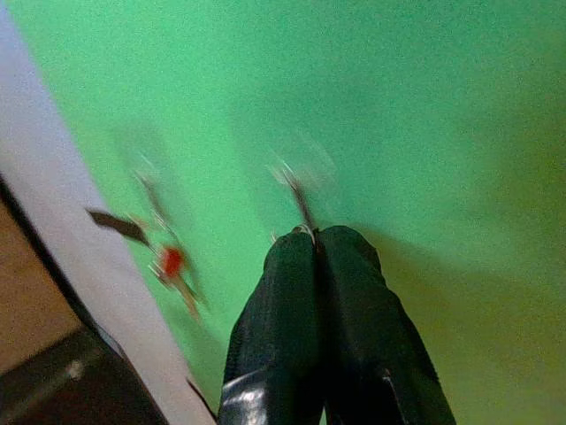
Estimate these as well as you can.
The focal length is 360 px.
- camera-to-pixel <293, 270> distance (cm): 8
- d(pixel <372, 153>, pixel <401, 258>) (cm): 3
- dist pixel <190, 65> to pixel <310, 287> (cm): 7
- nearest to cam (pixel <122, 81>|pixel <372, 153>): pixel <372, 153>
- distance pixel <122, 81> to pixel <199, 17> (cm): 6
